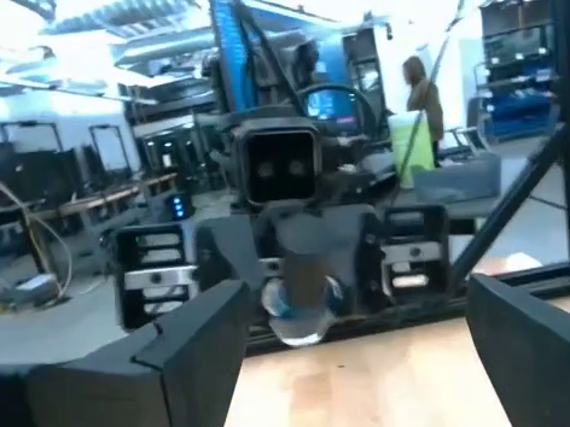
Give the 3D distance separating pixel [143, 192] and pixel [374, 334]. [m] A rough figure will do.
Around 4.70 m
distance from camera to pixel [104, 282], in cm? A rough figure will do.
Around 404 cm
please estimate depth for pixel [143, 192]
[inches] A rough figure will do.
Around 191 in
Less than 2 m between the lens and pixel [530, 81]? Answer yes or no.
No
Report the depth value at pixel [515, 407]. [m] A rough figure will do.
Around 0.08 m
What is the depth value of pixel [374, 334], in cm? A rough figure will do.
Around 53 cm
